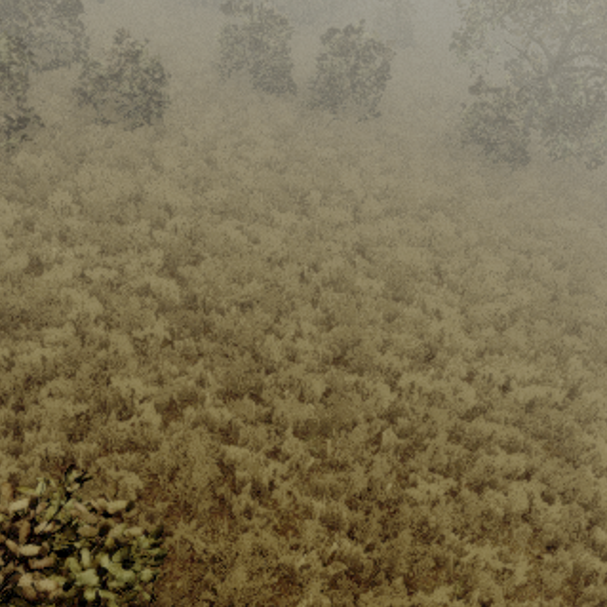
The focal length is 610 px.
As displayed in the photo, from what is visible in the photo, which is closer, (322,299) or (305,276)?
(322,299)

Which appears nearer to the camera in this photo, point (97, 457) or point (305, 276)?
point (97, 457)

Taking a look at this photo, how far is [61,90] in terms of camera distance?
720 inches

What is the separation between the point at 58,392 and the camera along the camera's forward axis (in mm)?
8221

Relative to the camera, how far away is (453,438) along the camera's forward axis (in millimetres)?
9238

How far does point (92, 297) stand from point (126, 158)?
6417mm

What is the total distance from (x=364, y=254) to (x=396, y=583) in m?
8.94

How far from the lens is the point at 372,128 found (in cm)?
2208

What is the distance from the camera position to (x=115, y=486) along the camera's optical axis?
406 cm

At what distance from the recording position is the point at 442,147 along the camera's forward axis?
69.3 ft

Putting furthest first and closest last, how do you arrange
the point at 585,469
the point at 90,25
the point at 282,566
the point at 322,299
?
the point at 90,25 > the point at 322,299 > the point at 585,469 > the point at 282,566

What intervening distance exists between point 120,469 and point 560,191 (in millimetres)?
17974

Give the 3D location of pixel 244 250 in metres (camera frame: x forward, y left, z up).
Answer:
(12.61, 1.12, 0.98)

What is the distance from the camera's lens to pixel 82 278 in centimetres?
1092

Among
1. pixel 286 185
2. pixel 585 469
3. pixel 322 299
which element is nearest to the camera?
pixel 585 469

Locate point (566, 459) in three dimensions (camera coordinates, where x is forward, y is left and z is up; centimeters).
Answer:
(927, -427, -254)

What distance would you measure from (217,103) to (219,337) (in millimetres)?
12602

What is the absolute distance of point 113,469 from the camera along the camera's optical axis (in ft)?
22.9

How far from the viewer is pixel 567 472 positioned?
28.7ft

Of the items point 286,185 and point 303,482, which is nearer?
point 303,482

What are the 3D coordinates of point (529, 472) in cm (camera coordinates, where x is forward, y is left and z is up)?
(883, -350, -262)

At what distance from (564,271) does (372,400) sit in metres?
9.02

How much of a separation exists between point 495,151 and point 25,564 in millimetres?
21876
